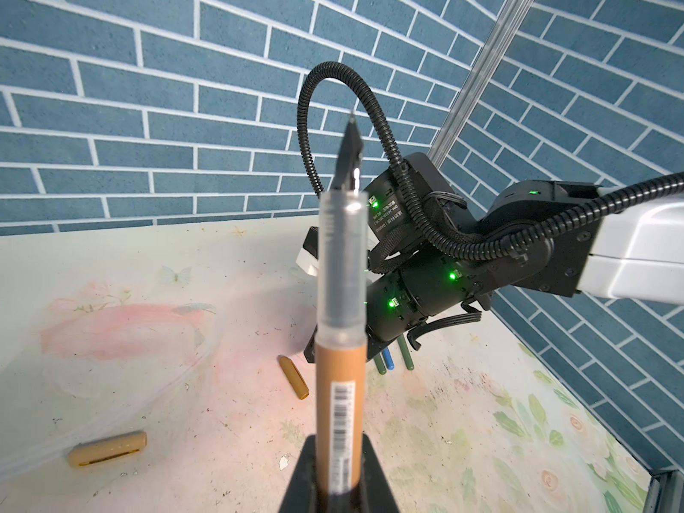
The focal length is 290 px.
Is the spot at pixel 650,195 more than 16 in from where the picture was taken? No
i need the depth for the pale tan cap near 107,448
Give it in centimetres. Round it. Its depth is about 25 cm.
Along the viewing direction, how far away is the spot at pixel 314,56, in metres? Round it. Around 0.46 m.
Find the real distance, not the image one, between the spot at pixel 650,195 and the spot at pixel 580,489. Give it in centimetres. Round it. 47 cm
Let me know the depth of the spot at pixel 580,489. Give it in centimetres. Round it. The spot at pixel 580,489 sits about 41 cm away.
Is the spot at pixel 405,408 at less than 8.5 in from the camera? No
